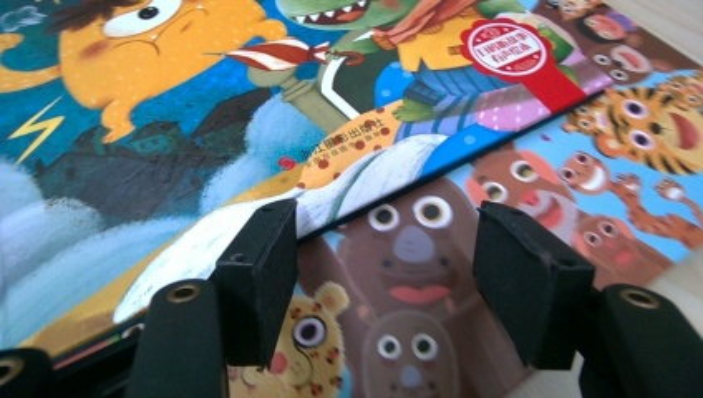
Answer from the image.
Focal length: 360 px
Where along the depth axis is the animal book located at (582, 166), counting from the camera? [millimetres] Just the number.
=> 125
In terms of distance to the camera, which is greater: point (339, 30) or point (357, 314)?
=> point (339, 30)
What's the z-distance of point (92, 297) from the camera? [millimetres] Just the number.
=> 82
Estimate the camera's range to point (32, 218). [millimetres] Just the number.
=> 92
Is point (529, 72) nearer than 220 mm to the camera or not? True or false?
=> true
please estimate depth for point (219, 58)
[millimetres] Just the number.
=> 136
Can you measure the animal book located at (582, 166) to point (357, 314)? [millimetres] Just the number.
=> 93
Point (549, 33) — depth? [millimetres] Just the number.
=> 157
